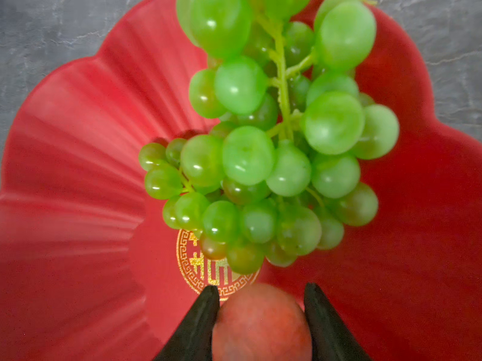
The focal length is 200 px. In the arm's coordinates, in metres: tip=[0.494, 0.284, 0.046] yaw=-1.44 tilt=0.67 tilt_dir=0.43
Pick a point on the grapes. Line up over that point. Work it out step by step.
Grapes: pixel (269, 162)
Where the gripper would land: (261, 295)
Gap right in the image ≈ 0.010 m
Gap up in the image ≈ 0.049 m
Image right, in the arm's axes = (cos(yaw), sin(yaw)) = (cos(-1.44), sin(-1.44)) = (0.130, -0.991)
Image up, in the arm's axes = (-sin(yaw), cos(yaw)) = (0.991, 0.130)
Move = gap right * image right + gap up * image up = 0.010 * (0.130, -0.991) + 0.049 * (0.991, 0.130) = (0.050, -0.004) m
Goal = tip + move = (0.494, 0.284) + (0.050, -0.004) = (0.544, 0.280) m
Length of the move = sqrt(0.050^2 + (-0.004)^2) = 0.050 m
Already lined up (within 0.02 m)? 0.050 >= 0.02, so no
